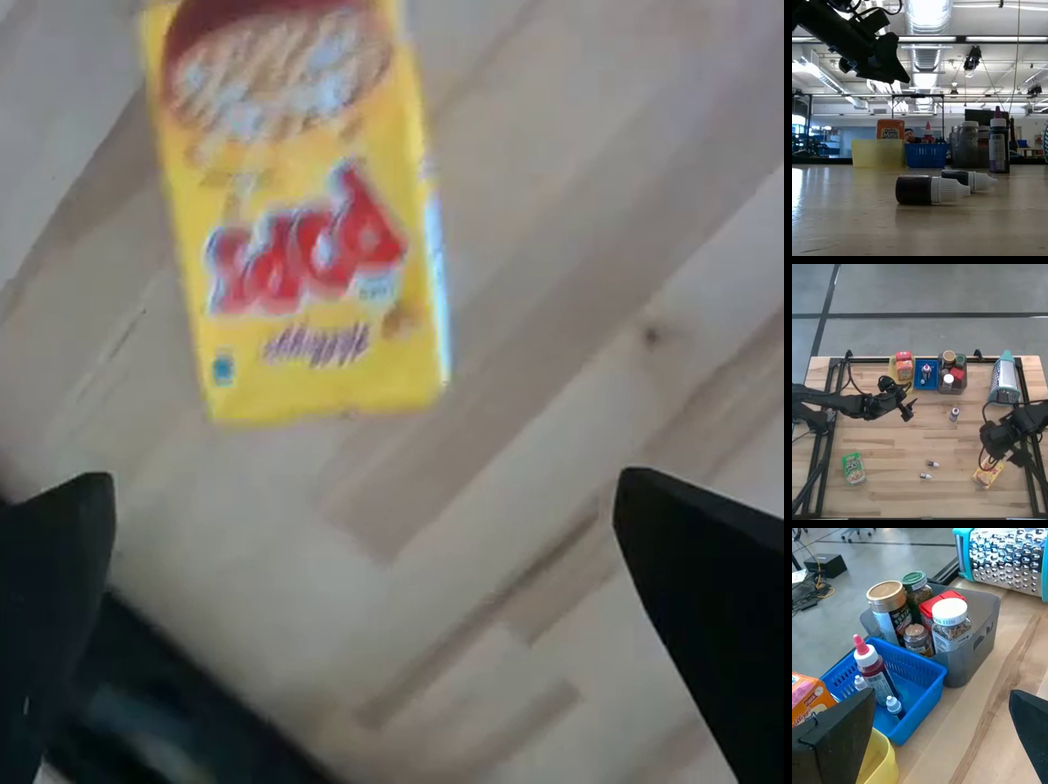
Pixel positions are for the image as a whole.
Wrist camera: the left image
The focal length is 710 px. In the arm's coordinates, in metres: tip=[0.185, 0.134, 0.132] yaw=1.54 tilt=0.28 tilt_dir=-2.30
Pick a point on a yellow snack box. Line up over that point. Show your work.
Yellow snack box: pixel (304, 208)
Where the gripper would land: (428, 391)
Gap right in the picture ≈ -0.037 m
Gap up in the picture ≈ 0.052 m
Picture right, in the arm's axes = (cos(yaw), sin(yaw)) = (cos(1.54), sin(1.54)) = (0.031, 1.000)
Picture up, in the arm's axes = (-sin(yaw), cos(yaw)) = (-1.000, 0.031)
Move = gap right * picture right + gap up * picture up = -0.037 * (0.031, 1.000) + 0.052 * (-1.000, 0.031) = (-0.053, -0.035) m
Target = tip + move = (0.185, 0.134) + (-0.053, -0.035) = (0.132, 0.099) m
Length of the move = sqrt((-0.053)^2 + (-0.035)^2) = 0.064 m
Lined up before the move (within 0.02 m)? 0.064 >= 0.02, so no
